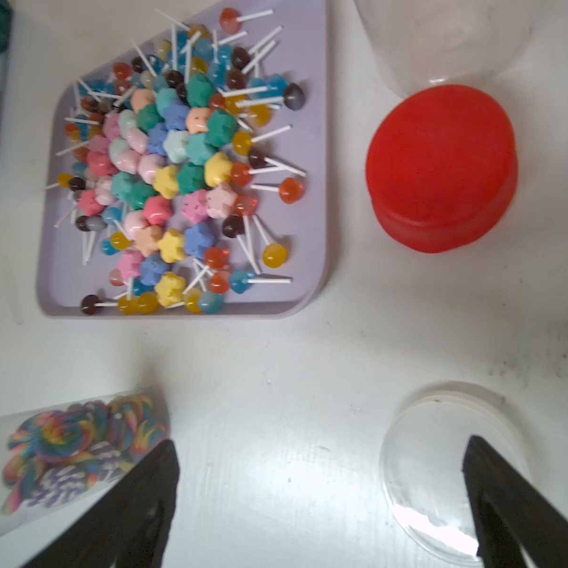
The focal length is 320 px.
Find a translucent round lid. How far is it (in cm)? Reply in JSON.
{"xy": [426, 439], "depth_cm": 15.8}
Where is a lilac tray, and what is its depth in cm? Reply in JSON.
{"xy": [297, 223], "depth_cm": 20.0}
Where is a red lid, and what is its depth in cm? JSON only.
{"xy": [442, 150], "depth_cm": 14.0}
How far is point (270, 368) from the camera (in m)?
0.198
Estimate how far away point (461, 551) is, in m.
0.146
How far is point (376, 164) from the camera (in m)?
0.152
